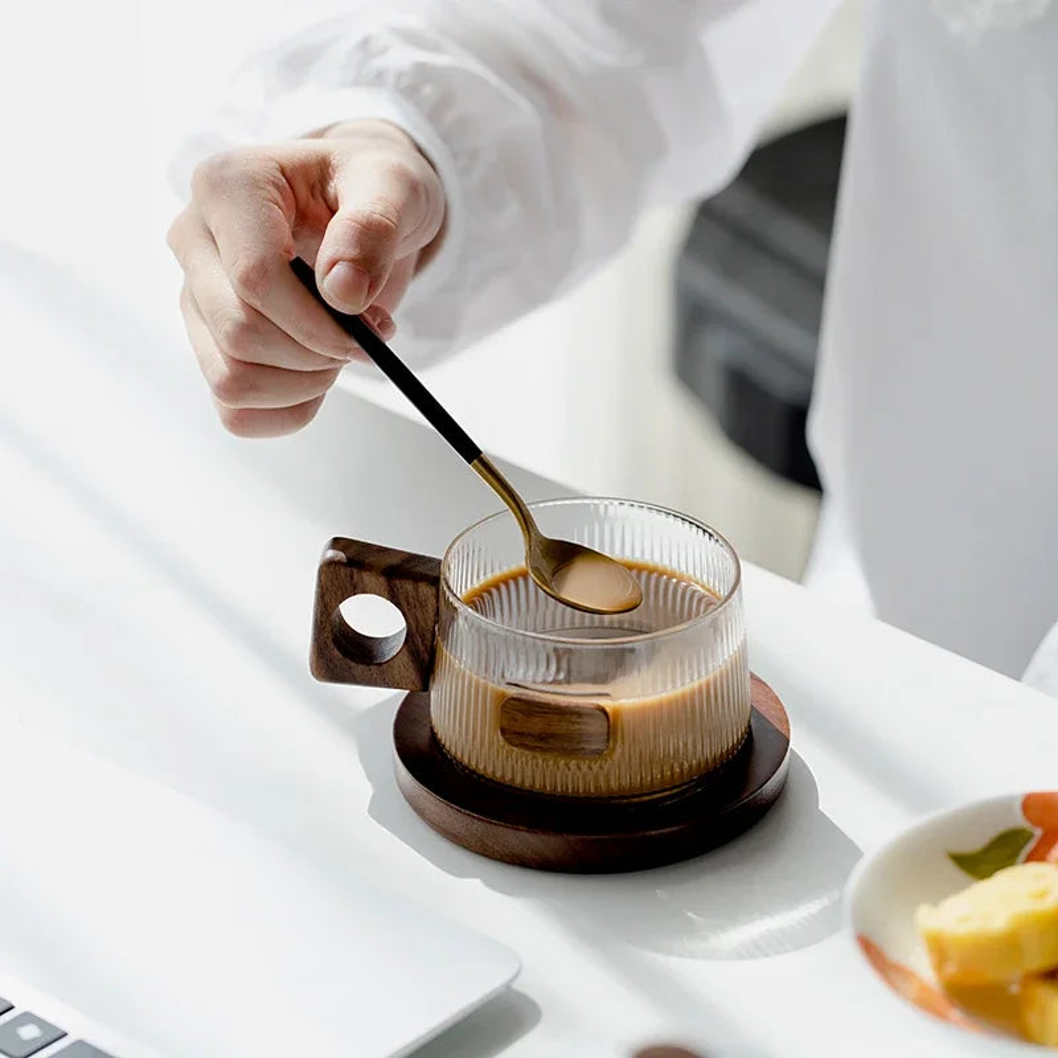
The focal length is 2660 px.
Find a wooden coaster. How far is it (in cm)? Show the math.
Location: (591, 819)
Edge pixels: (409, 803), (778, 795)
Size in pixels = √((778 − 409)² + (803 − 795)²) = 369 px
Physical size ≈ 9.9 cm
Distance from the camera = focal length × physical size ÷ size in pixels = 2660 × 9.9 ÷ 369 = 71.4 cm
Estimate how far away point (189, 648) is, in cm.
81.7
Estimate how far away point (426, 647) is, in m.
0.74
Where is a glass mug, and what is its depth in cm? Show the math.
Location: (558, 653)
Edge pixels: (316, 614), (749, 677)
Size in pixels = √((749 − 316)² + (677 − 614)²) = 438 px
Physical size ≈ 11.9 cm
Distance from the camera = focal length × physical size ÷ size in pixels = 2660 × 11.9 ÷ 438 = 72.3 cm
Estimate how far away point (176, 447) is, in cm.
94.0
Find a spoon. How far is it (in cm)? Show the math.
Location: (542, 552)
Edge pixels: (291, 261), (616, 612)
Size in pixels = √((616 − 291)² + (612 − 261)²) = 478 px
Physical size ≈ 13.8 cm
Distance from the camera = focal length × physical size ÷ size in pixels = 2660 × 13.8 ÷ 478 = 76.8 cm
